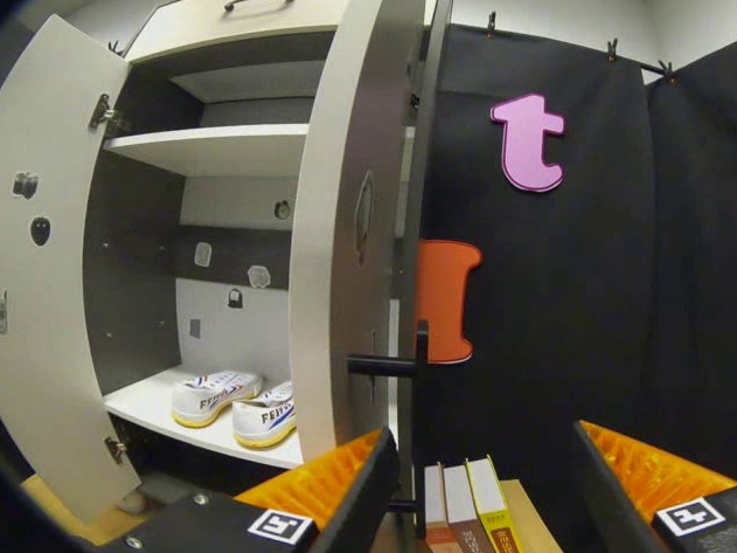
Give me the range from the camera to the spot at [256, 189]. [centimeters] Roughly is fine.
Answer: Approximately 70 centimeters
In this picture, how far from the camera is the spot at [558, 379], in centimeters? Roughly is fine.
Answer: Approximately 68 centimeters
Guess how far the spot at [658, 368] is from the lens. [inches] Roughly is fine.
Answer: Approximately 26 inches
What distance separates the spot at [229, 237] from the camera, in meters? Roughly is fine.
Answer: Approximately 0.71 meters
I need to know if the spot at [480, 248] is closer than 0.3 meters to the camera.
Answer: No
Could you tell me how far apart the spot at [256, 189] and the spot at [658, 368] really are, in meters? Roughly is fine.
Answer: Approximately 1.01 meters
